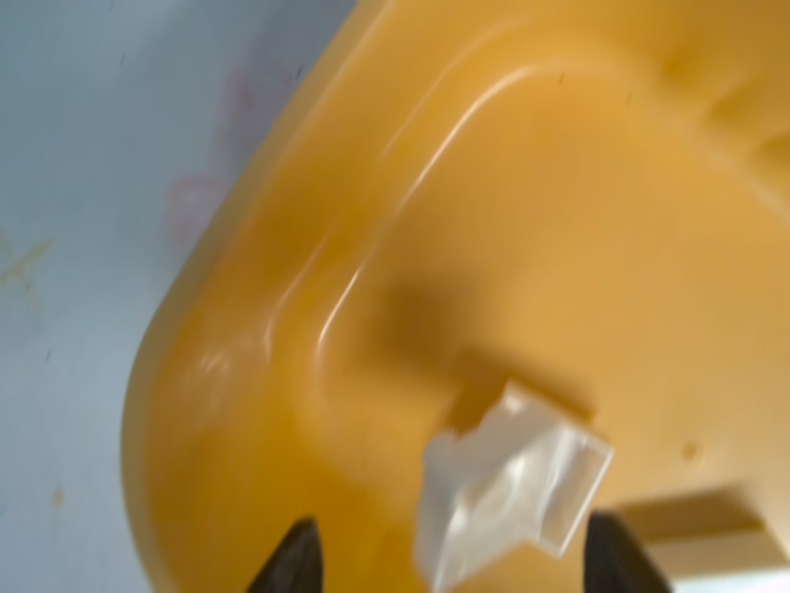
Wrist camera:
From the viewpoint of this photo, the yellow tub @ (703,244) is 0.15 m away.
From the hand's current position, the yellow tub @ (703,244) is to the right.
